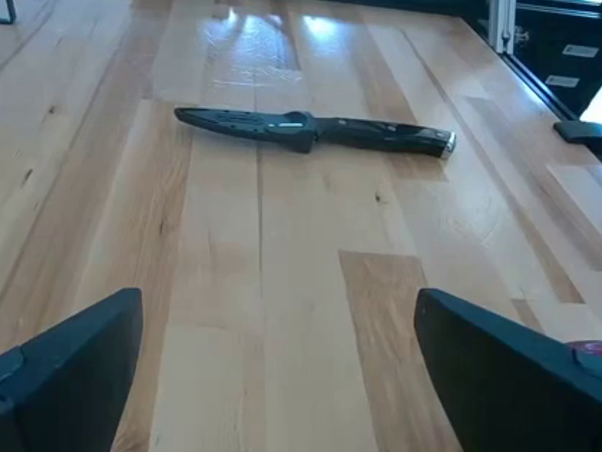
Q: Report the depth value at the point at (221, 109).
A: Its depth is about 35.0 cm.
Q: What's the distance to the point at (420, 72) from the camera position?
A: That's 46.9 cm.
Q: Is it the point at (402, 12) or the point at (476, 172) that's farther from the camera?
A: That would be the point at (402, 12).
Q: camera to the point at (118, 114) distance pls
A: It's roughly 32.0 cm from the lens.
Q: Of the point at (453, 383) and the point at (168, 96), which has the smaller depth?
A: the point at (453, 383)
